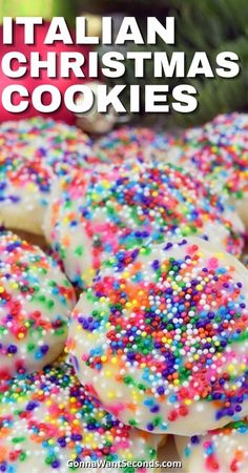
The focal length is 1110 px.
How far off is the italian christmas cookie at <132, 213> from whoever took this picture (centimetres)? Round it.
28 cm
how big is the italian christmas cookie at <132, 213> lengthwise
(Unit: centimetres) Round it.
5 cm
